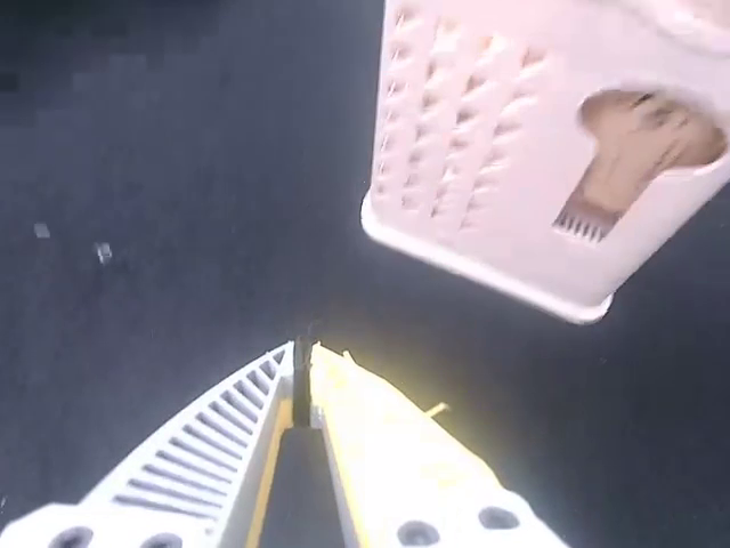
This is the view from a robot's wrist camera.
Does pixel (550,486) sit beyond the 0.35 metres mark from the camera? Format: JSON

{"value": false}

